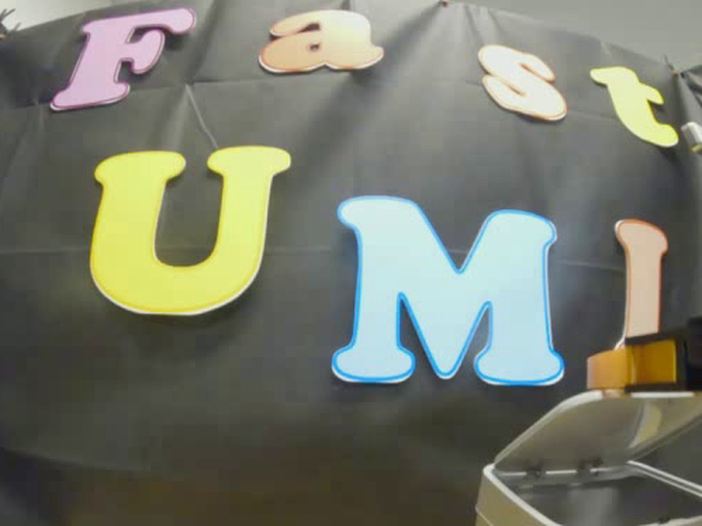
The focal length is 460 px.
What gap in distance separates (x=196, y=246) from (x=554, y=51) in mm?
1189

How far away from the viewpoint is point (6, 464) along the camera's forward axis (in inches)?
22.83

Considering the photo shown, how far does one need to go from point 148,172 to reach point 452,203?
0.584 meters

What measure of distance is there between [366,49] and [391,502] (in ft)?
3.749

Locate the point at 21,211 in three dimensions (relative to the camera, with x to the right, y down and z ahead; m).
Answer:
(-0.634, -0.154, 0.716)

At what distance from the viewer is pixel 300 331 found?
73.8 centimetres

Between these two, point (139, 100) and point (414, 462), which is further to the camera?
point (139, 100)

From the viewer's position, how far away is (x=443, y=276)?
797 mm

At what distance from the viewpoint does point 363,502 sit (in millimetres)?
667

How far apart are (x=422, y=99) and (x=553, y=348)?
66.1 cm

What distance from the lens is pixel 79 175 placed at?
760mm

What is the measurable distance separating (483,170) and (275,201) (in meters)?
0.437

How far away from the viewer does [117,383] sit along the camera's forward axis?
0.663 m

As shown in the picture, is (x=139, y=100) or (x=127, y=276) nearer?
(x=127, y=276)

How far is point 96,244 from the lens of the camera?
2.360 ft

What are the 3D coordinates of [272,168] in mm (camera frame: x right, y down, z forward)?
(-143, -208, 829)

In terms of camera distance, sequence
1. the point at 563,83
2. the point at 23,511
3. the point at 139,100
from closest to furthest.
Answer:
1. the point at 23,511
2. the point at 139,100
3. the point at 563,83

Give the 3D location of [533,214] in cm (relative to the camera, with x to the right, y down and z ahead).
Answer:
(38.1, -13.0, 89.2)

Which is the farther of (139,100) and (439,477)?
(139,100)

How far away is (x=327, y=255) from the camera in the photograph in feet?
2.589

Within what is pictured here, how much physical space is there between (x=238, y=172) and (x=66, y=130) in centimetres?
41.3

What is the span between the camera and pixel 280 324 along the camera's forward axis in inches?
28.97

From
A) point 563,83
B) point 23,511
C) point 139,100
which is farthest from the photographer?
point 563,83
